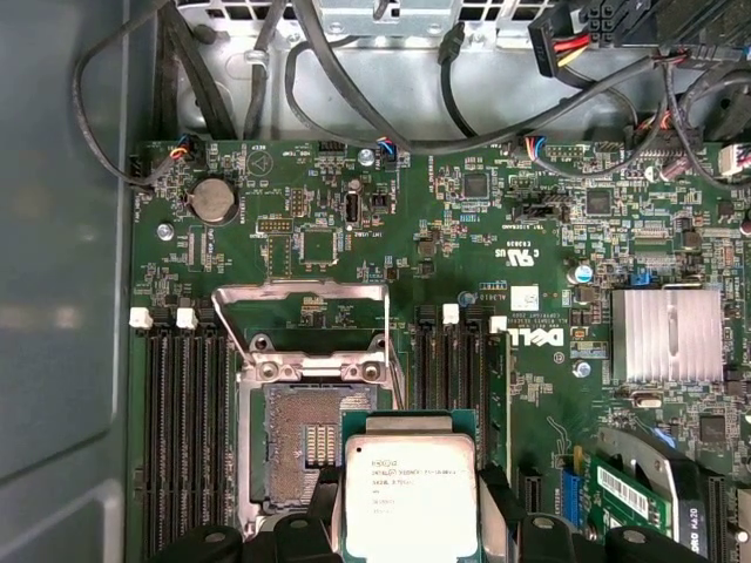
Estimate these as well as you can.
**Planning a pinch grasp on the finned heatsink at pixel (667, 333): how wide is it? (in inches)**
Around 1.8in, I'd say.

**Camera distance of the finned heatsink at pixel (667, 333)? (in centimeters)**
Roughly 20.3cm.

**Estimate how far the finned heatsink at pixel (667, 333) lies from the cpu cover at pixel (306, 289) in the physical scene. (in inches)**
Somewhere around 6.4in.

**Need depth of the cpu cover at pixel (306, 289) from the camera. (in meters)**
Approximately 0.214m.

